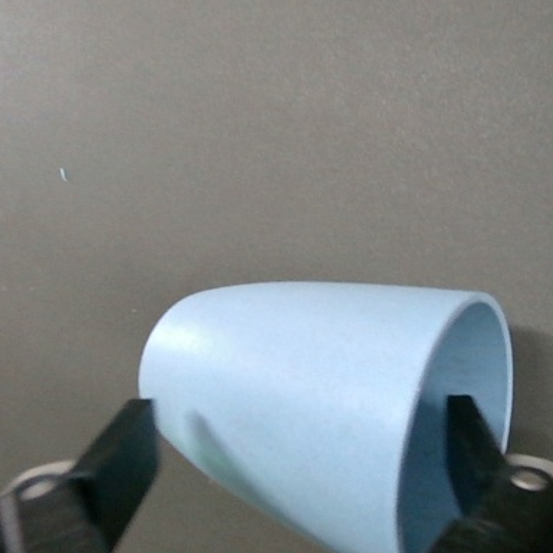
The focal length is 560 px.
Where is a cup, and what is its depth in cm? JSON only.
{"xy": [299, 392], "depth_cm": 13.9}
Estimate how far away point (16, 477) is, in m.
0.299
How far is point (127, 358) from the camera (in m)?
0.269
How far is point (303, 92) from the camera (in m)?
0.235
